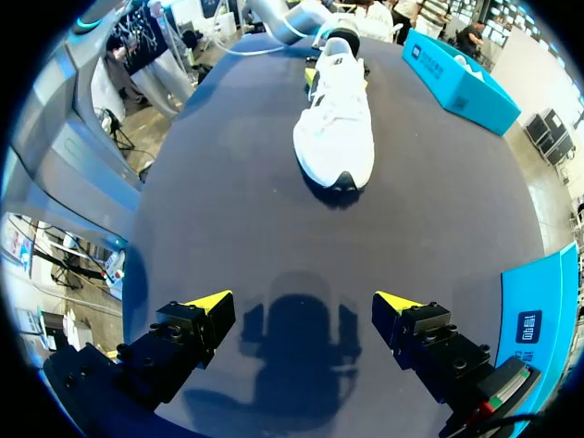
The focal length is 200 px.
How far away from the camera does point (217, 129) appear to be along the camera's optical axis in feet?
1.02

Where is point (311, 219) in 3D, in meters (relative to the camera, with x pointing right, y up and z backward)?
(0.024, -0.001, -0.236)

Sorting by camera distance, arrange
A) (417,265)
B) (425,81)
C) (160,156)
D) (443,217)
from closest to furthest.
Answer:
(417,265)
(443,217)
(160,156)
(425,81)

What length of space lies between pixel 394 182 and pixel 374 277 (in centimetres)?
13.9

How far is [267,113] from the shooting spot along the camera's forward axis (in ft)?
1.03

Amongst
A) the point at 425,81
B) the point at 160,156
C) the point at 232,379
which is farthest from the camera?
the point at 425,81

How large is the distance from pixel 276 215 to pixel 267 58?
0.50m

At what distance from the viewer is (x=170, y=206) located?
0.845 ft

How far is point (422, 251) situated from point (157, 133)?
2188 millimetres

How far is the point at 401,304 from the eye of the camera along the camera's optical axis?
81 millimetres

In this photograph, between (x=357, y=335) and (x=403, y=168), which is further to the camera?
(x=403, y=168)

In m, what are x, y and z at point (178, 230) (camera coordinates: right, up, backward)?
(-0.162, -0.015, -0.242)

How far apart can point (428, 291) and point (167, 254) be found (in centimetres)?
35.4

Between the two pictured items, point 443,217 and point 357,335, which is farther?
point 443,217

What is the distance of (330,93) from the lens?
0.22 m

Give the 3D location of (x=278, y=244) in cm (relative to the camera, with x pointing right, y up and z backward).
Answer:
(-1.6, -3.0, -22.7)

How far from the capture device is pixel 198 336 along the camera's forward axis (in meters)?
0.07

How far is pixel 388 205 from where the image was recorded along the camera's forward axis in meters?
0.24

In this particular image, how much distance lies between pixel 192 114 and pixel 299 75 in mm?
257

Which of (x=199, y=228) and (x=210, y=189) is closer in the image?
(x=199, y=228)

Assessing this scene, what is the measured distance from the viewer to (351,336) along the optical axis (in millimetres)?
183

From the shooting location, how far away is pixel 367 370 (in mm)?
164

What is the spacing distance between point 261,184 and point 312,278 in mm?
138
